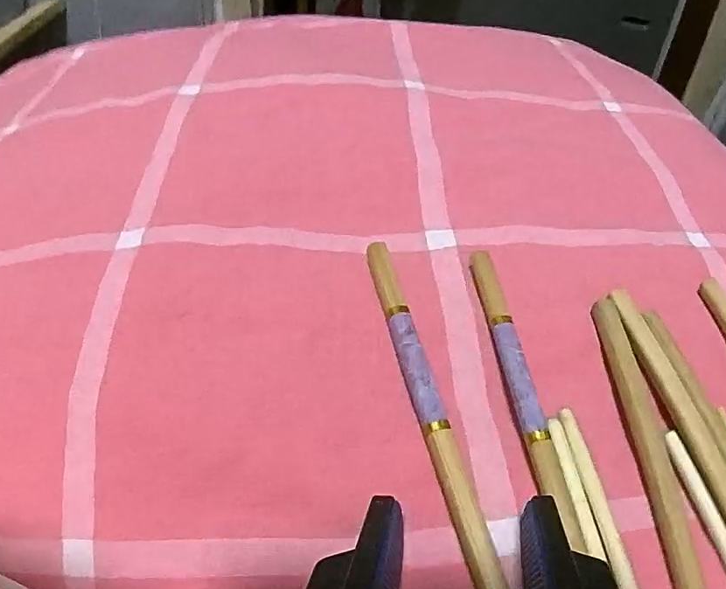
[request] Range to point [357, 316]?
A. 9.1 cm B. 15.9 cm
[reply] B.
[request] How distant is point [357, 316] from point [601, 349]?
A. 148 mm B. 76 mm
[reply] B.
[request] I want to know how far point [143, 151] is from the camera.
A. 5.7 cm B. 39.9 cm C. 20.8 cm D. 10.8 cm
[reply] C.
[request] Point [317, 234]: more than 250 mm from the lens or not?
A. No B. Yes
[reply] A.
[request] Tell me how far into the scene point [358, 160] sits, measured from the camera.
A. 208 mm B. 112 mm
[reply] A.
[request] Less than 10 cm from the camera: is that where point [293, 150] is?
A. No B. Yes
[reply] A.
